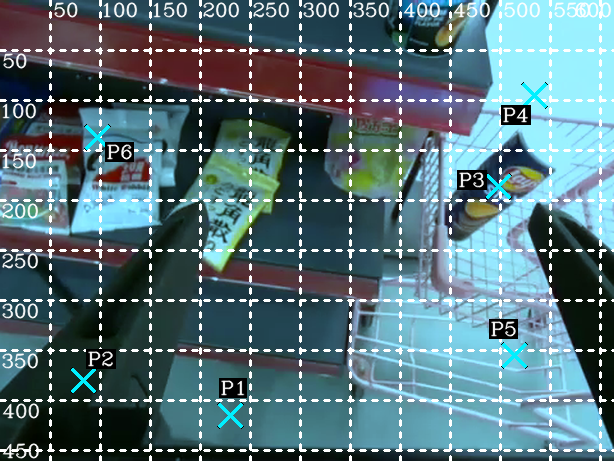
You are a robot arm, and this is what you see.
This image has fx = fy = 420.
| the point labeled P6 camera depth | 719 mm |
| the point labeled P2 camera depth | 69 mm |
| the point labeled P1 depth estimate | 1034 mm |
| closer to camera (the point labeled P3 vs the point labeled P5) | the point labeled P3 |
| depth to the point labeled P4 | 1756 mm |
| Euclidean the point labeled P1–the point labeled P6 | 700 mm |
